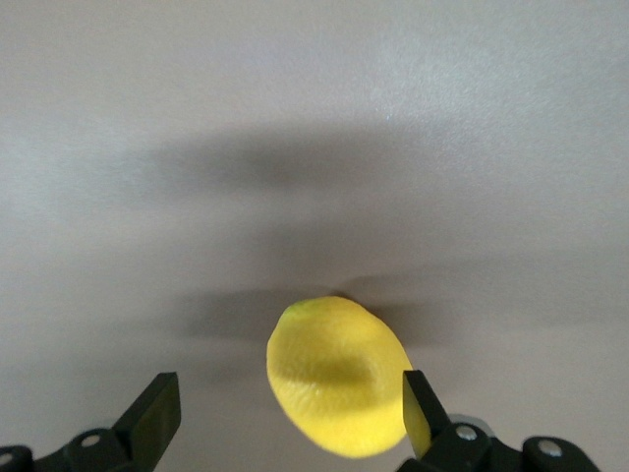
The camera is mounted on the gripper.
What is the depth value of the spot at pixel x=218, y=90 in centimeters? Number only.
18.7

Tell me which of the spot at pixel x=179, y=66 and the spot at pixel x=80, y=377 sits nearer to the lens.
spot at pixel x=179, y=66

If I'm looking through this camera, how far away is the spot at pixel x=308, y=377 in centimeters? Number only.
17.1

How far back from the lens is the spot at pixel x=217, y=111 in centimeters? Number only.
19.0

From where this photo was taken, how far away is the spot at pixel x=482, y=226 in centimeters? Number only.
18.7

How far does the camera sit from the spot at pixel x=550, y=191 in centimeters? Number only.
17.9

